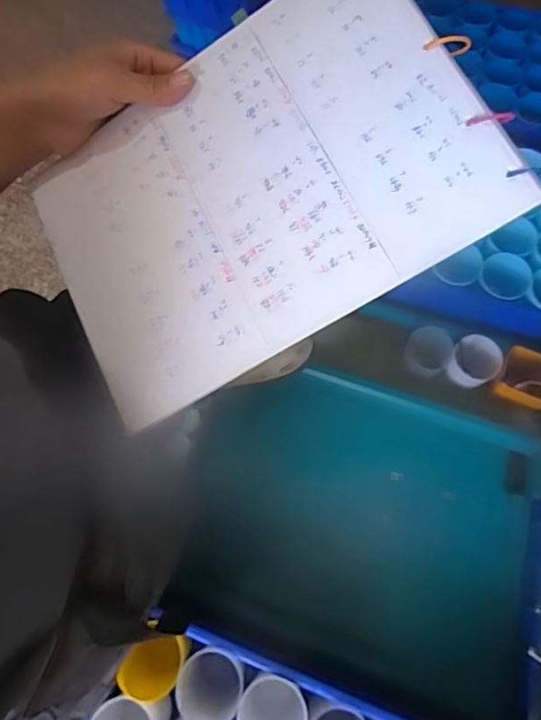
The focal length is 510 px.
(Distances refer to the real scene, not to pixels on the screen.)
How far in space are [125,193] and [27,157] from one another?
3.06 inches

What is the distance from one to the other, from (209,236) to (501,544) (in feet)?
1.82

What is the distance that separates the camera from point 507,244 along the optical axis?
66.6cm

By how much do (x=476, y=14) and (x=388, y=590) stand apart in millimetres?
921

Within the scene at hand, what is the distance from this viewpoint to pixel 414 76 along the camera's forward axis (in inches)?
11.18

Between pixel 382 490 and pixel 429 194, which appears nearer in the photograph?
pixel 429 194

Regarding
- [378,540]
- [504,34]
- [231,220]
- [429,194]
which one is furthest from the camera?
[504,34]

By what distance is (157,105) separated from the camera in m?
0.34

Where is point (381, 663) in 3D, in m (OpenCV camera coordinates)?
(0.122, 0.326, 0.612)

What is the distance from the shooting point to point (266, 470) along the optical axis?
686 mm

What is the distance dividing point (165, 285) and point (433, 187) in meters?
0.18

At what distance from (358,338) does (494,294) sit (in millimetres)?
206

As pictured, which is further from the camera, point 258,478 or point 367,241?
point 258,478

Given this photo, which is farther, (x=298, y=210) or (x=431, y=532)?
(x=431, y=532)

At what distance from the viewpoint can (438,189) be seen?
287 millimetres

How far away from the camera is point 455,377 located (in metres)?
0.70

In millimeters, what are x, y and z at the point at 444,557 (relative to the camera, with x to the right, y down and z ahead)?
(213, 236, 665)

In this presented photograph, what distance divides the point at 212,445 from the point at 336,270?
421mm

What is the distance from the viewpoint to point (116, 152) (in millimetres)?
356

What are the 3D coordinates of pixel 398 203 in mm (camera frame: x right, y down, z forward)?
(76, -94, 295)

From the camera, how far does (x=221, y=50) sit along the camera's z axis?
0.32 m

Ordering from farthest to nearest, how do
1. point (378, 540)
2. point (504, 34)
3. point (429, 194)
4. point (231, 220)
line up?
point (504, 34), point (378, 540), point (231, 220), point (429, 194)

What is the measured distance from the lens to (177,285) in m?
0.34
